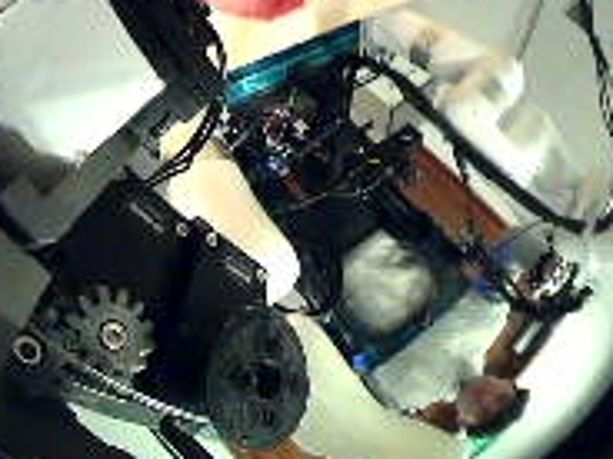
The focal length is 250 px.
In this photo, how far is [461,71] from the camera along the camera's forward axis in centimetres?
33.2

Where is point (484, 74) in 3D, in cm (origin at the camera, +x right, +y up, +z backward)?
(29.4, 19.9, -30.4)

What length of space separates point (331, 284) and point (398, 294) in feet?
0.596

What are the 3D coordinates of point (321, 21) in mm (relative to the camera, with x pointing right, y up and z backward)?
(32, 304, -292)

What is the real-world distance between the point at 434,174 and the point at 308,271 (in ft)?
4.073

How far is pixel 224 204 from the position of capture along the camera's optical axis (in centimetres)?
26.0

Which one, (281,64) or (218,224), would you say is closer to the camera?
(218,224)

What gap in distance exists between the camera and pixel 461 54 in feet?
1.049

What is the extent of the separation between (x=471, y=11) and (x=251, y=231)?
1311mm

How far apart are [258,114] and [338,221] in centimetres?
42.7

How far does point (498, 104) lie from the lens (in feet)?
1.040

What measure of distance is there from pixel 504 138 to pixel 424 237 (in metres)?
0.425

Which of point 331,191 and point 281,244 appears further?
point 331,191

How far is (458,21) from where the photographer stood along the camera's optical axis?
0.830m

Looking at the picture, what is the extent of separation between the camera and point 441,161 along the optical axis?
1591 mm

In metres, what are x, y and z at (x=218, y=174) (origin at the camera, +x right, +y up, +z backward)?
(-0.095, 0.054, -0.267)

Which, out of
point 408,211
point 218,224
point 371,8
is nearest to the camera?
point 218,224

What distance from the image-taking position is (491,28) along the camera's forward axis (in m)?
0.745

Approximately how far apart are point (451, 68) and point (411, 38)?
0.095 metres

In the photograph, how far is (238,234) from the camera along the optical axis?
0.256 meters

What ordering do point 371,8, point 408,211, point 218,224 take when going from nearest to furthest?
point 218,224
point 371,8
point 408,211

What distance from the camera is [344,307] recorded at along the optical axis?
0.755 meters

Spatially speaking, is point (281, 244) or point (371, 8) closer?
point (281, 244)
